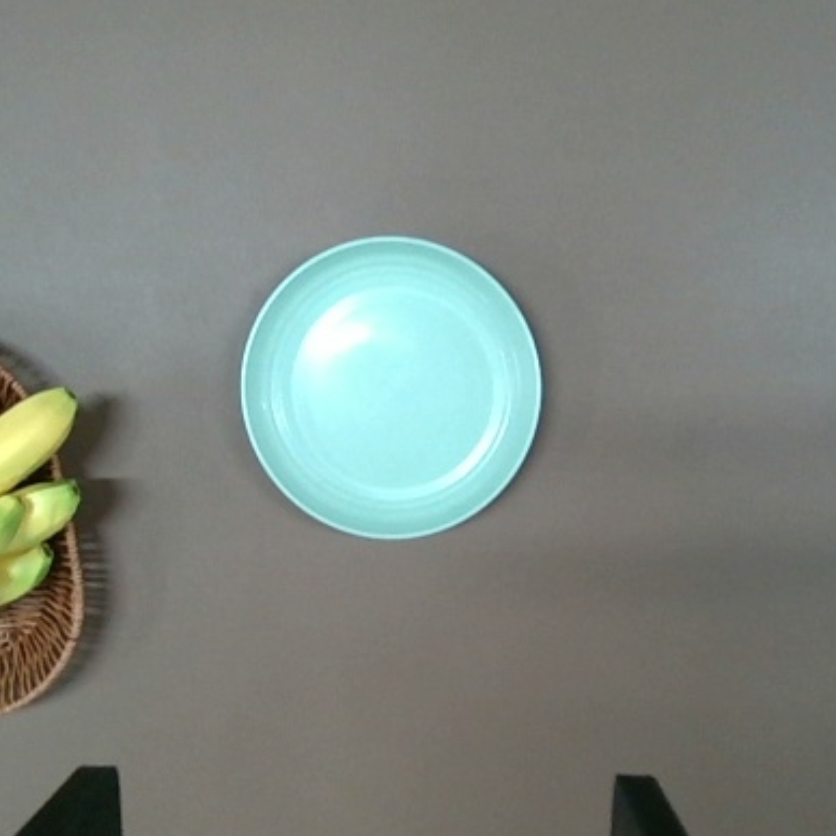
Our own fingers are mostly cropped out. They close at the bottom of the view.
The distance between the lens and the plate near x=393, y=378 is 569 millimetres.
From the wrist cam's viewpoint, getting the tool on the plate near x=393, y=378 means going up.
